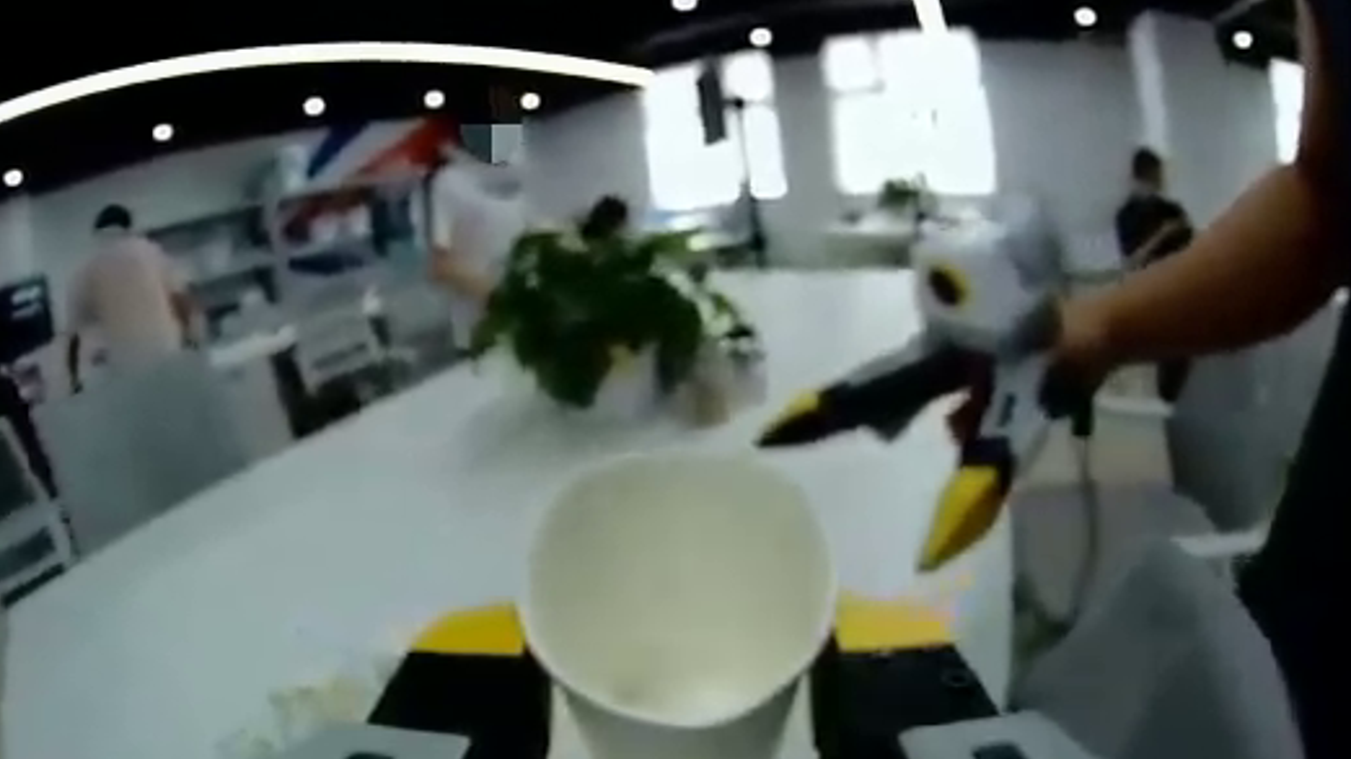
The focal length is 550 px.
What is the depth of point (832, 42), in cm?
471.0
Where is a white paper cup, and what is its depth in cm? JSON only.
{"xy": [679, 599], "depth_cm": 11.8}
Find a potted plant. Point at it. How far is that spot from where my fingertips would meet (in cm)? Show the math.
Where the fingertips would meet: pixel (651, 580), depth ≈ 12.4 cm
Potted plant: pixel (583, 312), depth ≈ 69.0 cm
Ahead = object depth - fingertip depth = 69.0 - 12.4 = 56.6 cm
Right of the fingertips ≈ -9.7 cm
Down from the fingertips ≈ -12.0 cm
Straight-line distance = √(ahead² + right² + down²) = √(56.6² + (-9.7)² + (-12.0)²) = 58.7 cm
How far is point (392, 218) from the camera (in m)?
4.889
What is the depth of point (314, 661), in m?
0.382
